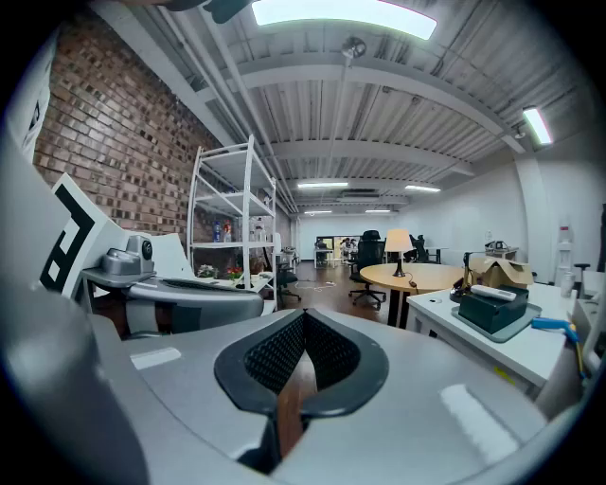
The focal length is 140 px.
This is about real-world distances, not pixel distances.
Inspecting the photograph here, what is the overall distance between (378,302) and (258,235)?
204.9 centimetres

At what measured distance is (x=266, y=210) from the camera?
65.54 inches

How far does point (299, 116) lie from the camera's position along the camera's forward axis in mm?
1881

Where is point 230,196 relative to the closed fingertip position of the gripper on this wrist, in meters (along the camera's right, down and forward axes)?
(-0.641, -0.409, 1.034)

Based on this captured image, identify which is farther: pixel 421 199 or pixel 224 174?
pixel 421 199

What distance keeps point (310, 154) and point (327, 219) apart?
294.1 cm

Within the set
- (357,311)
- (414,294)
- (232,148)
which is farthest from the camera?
(357,311)

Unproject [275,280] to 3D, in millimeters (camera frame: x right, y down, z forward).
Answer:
(-435, 638, 2011)

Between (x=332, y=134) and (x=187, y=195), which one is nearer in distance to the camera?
(x=187, y=195)

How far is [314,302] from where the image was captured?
7.739 ft

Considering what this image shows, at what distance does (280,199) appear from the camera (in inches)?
190.97

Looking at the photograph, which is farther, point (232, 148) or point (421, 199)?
point (421, 199)

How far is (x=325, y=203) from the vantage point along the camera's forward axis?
16.570ft

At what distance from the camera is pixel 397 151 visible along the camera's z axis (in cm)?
241.2

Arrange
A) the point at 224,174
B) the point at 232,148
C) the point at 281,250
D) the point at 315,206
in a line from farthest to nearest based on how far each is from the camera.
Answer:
the point at 315,206 → the point at 281,250 → the point at 224,174 → the point at 232,148

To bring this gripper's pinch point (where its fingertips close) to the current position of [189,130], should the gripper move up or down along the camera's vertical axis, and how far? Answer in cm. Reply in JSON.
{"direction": "up", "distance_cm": 113.7}

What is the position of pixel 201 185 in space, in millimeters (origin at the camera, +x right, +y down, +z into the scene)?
(-1108, -557, 1282)

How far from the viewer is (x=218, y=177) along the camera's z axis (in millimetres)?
1546

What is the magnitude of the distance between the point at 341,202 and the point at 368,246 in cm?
297.6

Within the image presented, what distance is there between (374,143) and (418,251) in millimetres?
2807

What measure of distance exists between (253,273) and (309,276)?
297.2 centimetres

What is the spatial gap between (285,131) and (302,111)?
56.7 cm

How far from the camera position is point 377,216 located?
5.176 meters

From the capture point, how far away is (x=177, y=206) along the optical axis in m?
1.026

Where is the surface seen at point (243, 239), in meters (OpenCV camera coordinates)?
(-0.485, 0.015, 1.082)

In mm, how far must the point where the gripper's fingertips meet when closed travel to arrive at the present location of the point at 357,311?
2265

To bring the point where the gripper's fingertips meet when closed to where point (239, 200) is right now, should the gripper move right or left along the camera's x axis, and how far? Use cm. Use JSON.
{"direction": "left", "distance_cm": 60.9}
